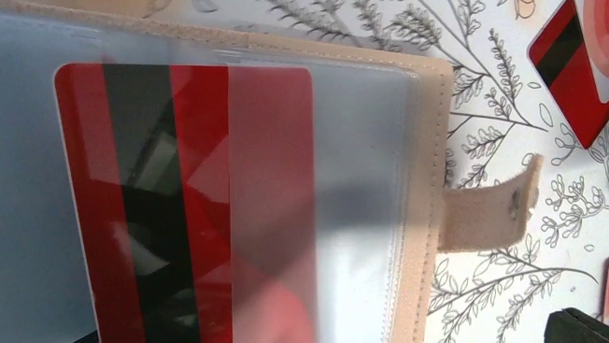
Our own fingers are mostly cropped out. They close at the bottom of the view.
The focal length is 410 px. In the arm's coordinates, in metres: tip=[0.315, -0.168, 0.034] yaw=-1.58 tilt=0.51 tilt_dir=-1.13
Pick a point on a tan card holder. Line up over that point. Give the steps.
Tan card holder: at (424, 195)
Spot straight below the gripper: (323, 291)
Offset right in the picture ≈ 0.034 m
Offset up in the picture ≈ 0.024 m
Picture right, in the arm's axes = (cos(yaw), sin(yaw)) = (cos(-1.58), sin(-1.58)) = (-0.009, -1.000)
Picture up, in the arm's axes = (-sin(yaw), cos(yaw)) = (1.000, -0.009)
Move = offset right × picture right + offset up × picture up = 0.034 × (-0.009, -1.000) + 0.024 × (1.000, -0.009) = (0.024, -0.034) m
New position = tip + move = (0.315, -0.168) + (0.024, -0.034) = (0.339, -0.202) m
Length of the move = √(0.024² + (-0.034)²) = 0.042 m
Already lined up (within 0.02 m)? 0.042 ≥ 0.02, so no
